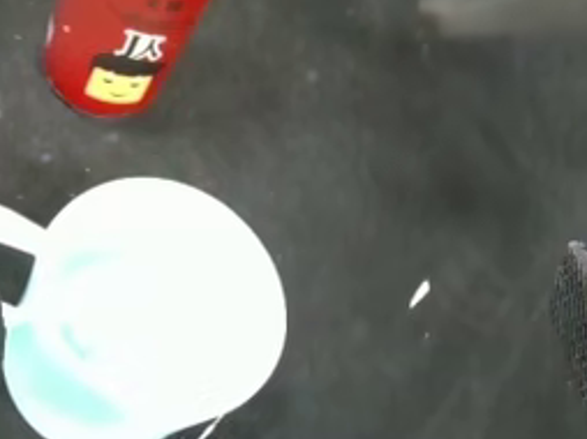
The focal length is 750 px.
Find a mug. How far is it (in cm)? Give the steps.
Position in the image: (139, 313)
Endpoints: (65, 208), (200, 421)
Span in pixels = sqrt((200 - 65)**2 + (421 - 208)**2) = 252 px
True span ~ 7.4 cm
Depth = focal length * true span / span in pixels = 750 * 7.4 / 252 = 22.0 cm
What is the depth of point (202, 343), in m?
0.226
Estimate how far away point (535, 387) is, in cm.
41.1
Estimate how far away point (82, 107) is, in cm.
34.5
